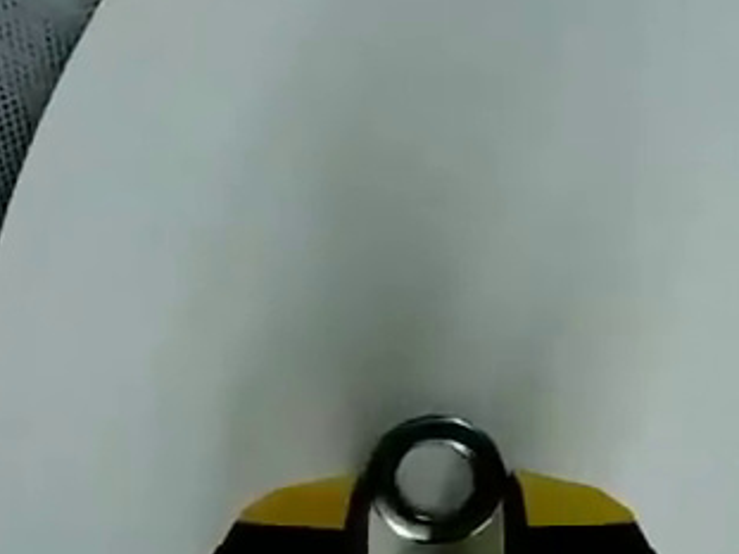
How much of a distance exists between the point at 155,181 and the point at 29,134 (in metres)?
0.08

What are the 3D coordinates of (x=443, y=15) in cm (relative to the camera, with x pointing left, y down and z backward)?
(-2.2, -8.3, -14.2)

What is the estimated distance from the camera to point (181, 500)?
0.442 feet

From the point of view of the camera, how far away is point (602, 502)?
8.8 centimetres

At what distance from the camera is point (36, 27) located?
0.506 ft

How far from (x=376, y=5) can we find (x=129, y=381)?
141 mm

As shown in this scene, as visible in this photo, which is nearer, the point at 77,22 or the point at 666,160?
the point at 666,160

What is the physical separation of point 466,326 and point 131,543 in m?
0.13

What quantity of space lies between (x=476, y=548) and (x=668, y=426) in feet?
0.21

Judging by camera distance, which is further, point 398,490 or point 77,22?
point 77,22

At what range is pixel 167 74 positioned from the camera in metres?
0.15

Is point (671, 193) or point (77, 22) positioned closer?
point (671, 193)

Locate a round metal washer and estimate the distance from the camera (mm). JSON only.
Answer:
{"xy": [440, 481], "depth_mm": 126}

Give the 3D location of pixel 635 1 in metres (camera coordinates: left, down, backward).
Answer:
(-0.090, -0.095, -0.136)

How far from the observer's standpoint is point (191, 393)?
0.14m

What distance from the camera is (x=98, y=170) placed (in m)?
0.15

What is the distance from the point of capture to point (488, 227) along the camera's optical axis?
0.438ft

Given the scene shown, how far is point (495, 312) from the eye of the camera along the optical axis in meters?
0.13
